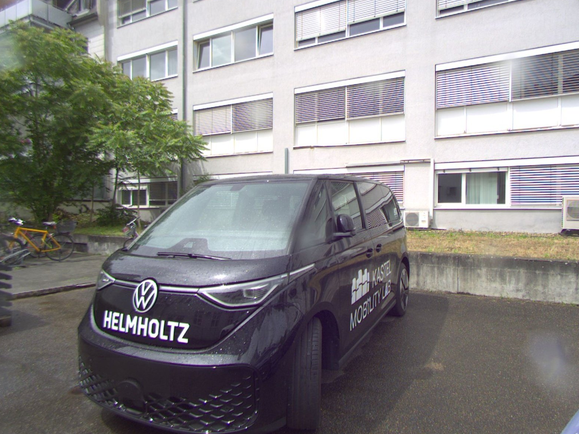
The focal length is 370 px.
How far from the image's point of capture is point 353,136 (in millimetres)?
13231

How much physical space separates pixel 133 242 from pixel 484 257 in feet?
18.2

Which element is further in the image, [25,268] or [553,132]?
[553,132]

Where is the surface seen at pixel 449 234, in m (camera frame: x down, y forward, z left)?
(0.46, 9.71, -4.32)

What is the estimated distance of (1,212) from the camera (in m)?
15.7

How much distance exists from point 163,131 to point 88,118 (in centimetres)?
253

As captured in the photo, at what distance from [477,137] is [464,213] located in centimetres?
230

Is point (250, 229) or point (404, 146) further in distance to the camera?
point (404, 146)

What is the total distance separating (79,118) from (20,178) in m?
2.65

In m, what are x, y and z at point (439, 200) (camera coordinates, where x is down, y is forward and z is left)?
(-0.52, 11.80, -4.89)

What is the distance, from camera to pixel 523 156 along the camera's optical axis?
10.4 m

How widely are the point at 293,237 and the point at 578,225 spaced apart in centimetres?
1030

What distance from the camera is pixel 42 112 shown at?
41.6ft

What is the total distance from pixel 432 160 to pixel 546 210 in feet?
11.4

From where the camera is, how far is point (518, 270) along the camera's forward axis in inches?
235

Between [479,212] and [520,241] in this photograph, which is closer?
[520,241]

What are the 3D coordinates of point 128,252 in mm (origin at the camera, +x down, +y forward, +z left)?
(294, 3242, 1380)

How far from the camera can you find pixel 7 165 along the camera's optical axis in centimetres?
1297

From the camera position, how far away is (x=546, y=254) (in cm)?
616

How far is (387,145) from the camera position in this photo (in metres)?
12.4

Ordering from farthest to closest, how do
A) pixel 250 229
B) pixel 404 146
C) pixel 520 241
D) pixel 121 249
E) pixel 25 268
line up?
pixel 404 146 → pixel 25 268 → pixel 520 241 → pixel 250 229 → pixel 121 249

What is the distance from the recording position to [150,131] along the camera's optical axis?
12866 millimetres

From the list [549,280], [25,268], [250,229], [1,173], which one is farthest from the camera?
[1,173]
